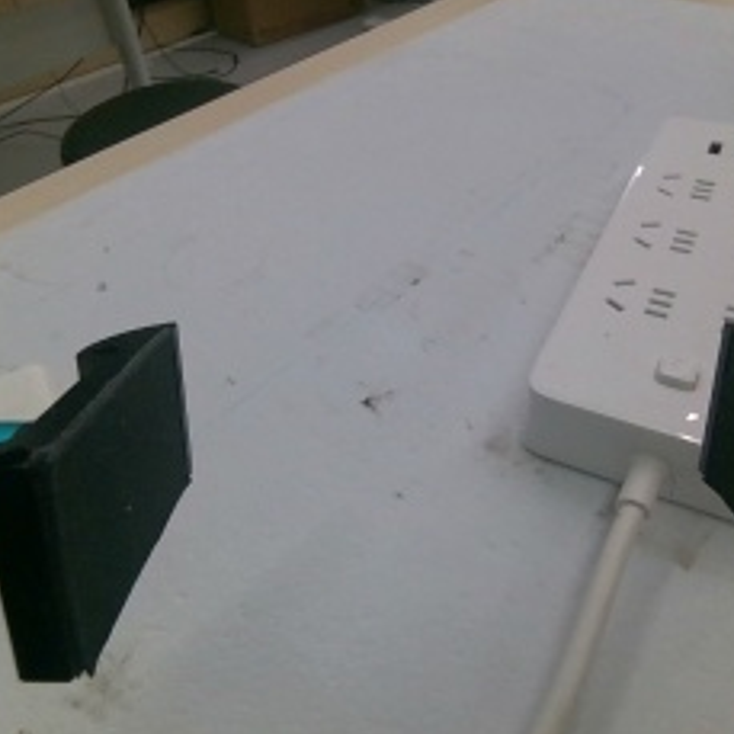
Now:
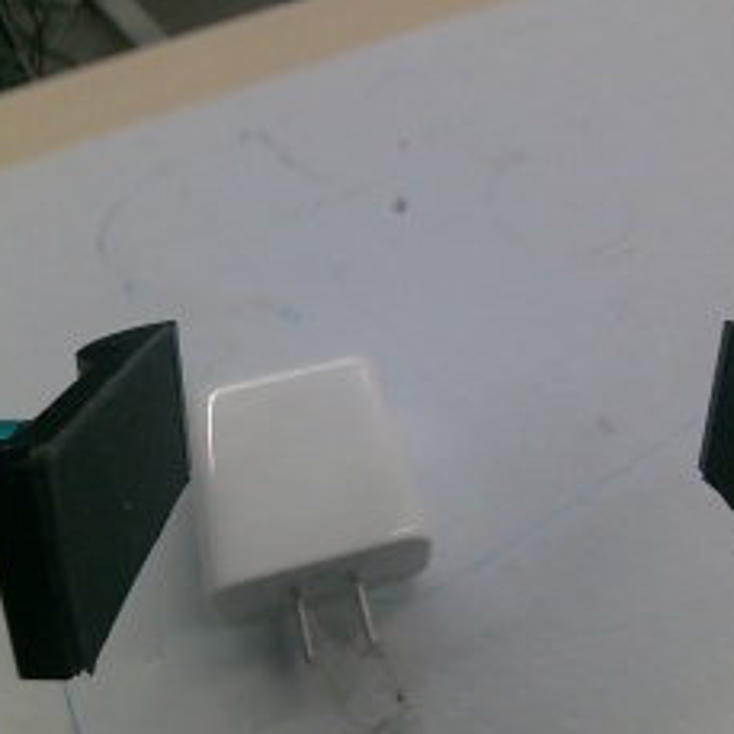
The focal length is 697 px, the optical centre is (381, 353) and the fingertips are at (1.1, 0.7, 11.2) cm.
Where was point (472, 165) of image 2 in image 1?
[156, 252]
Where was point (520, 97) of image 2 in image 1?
[193, 203]
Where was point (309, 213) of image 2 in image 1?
[35, 306]
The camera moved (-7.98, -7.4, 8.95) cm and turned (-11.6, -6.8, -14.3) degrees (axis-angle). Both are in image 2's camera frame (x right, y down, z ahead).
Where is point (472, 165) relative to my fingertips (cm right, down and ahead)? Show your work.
Same point in image 1: (156, 252)
Lens distortion: small
With the camera's turn undone = (156, 252) rotated by (11.6, 6.8, 14.3) degrees = (284, 63)
Parallax in x = 284 − 472 = -188 px
Pixels from centre = 284 − 381 = -97 px
Depth = (focal length × move right − pixels from centre × move ahead) ÷ parallax = (697 × (-7.98) − (-97) × 8.95) ÷ (-188) = (-5562.06 − (-868.15)) ÷ (-188) = -4693.91 ÷ (-188) = 25.0 cm
Right of the camera = (x − centre x) × depth ÷ focal length = (472 − 381) × 25.0 ÷ 697 = 3.3 cm
Down from the camera = (y − centre y) × depth ÷ focal length = (165 − 353) × 25.0 ÷ 697 = -6.7 cm
From the fingertips = (right, down, depth) − fingertips = (3.3, -6.7, 25.0) − (1.1, 0.7, 11.2) = (2.2, -7.4, 13.8) cm
Would the fingertips close on that exact spot? no
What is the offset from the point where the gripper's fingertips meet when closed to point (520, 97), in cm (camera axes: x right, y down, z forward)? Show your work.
Same point in image 1: (193, 203)
Lens distortion: small
With the camera's turn undone = (193, 203) rotated by (11.6, 6.8, 14.3) degrees = (331, 18)
Parallax in x = 331 − 520 = -189 px
Pixels from centre = 331 − 381 = -50 px
Depth = (focal length × move right − pixels from centre × move ahead) ÷ parallax = (697 × (-7.98) − (-50) × 8.95) ÷ (-189) = (-5562.06 − (-447.5)) ÷ (-189) = -5114.56 ÷ (-189) = 27.1 cm
Right of the camera = (x − centre x) × depth ÷ focal length = (520 − 381) × 27.1 ÷ 697 = 5.4 cm
Down from the camera = (y − centre y) × depth ÷ focal length = (97 − 353) × 27.1 ÷ 697 = -10.0 cm
From the fingertips = (right, down, depth) − fingertips = (5.4, -10.0, 27.1) − (1.1, 0.7, 11.2) = (4.3, -10.7, 15.9) cm
Would the fingertips close on that exact spot? no
